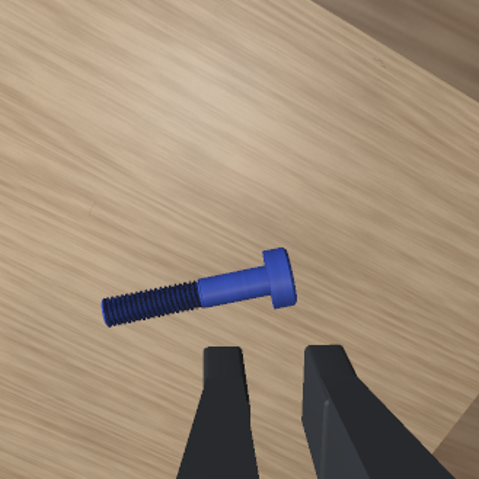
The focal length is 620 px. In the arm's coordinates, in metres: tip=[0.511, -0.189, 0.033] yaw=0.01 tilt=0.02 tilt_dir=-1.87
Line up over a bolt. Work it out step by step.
Bolt: pixel (208, 291)
Going straight down, the gripper lands at: (241, 230)
Offset right in the image ~ -0.012 m
Offset up in the image ~ -0.019 m
Image right, in the arm's axes = (cos(yaw), sin(yaw)) = (cos(0.01), sin(0.01)) = (1.000, 0.010)
Image up, in the arm's axes = (-sin(yaw), cos(yaw)) = (-0.010, 1.000)
Move = offset right * image right + offset up * image up = -0.012 * (1.000, 0.010) + (-0.019) * (-0.010, 1.000) = (-0.012, -0.019) m
New position = tip + move = (0.511, -0.189) + (-0.012, -0.019) = (0.499, -0.208) m
Length of the move = sqrt((-0.012)**2 + (-0.019)**2) = 0.022 m
Lined up before moving (within 0.02 m)? 0.022 >= 0.02, so no
